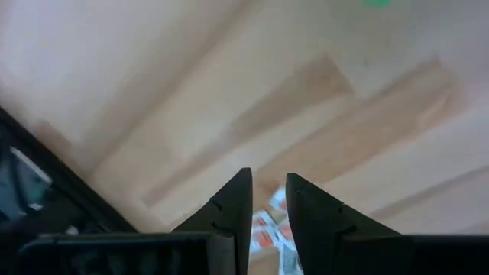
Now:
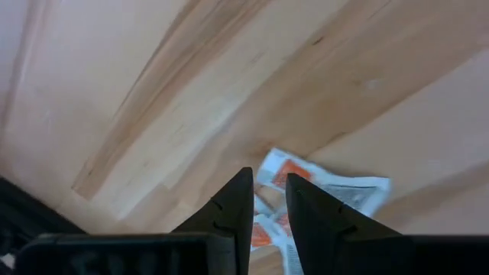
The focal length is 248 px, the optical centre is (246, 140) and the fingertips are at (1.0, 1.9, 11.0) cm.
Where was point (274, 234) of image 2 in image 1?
[276, 238]
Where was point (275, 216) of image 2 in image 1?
[278, 226]
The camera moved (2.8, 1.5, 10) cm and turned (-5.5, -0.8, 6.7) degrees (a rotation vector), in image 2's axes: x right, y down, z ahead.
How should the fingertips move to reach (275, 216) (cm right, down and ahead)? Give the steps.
Match in image 1: (278, 226)
Lens distortion: small, but the parallax is too slight for a reliable depth
Depth by eye ~ 15.3 cm
Right of the camera = (x - centre x) * depth / focal length = (275 - 246) * 15.3 / 248 = 1.8 cm
Down from the camera = (y - centre y) * depth / focal length = (216 - 140) * 15.3 / 248 = 4.7 cm
Offset = (right, down, depth) - fingertips = (1.8, 4.7, 15.3) - (1.0, 1.9, 11.0) = (0.8, 2.8, 4.3) cm
Between the fingers? no
